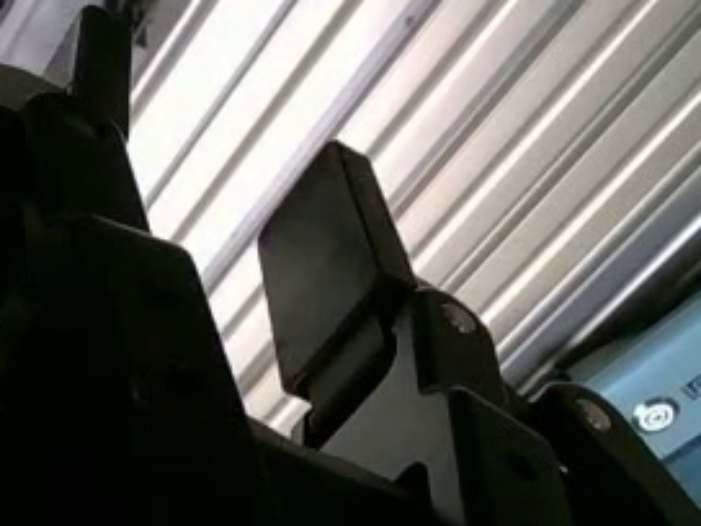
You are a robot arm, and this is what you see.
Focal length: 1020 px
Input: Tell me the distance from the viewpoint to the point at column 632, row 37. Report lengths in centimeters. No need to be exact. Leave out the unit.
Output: 35
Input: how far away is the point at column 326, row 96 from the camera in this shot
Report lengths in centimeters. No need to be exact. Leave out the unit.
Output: 34
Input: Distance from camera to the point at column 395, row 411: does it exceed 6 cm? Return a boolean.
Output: true
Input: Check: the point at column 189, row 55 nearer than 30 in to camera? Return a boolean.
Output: true
